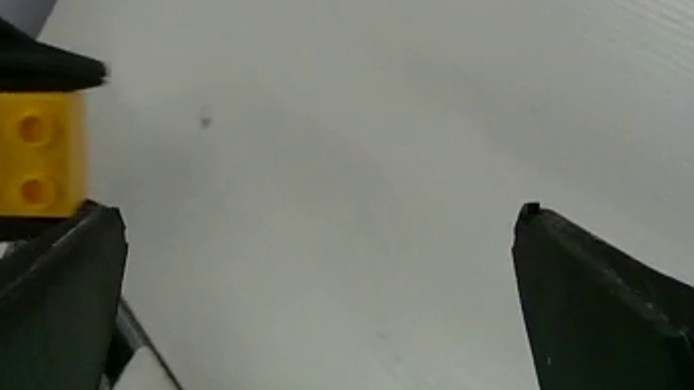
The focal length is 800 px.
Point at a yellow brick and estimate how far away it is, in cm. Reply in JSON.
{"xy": [13, 145], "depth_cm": 19.7}
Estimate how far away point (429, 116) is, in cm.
43.4
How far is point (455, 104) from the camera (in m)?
0.425
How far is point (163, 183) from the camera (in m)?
0.574
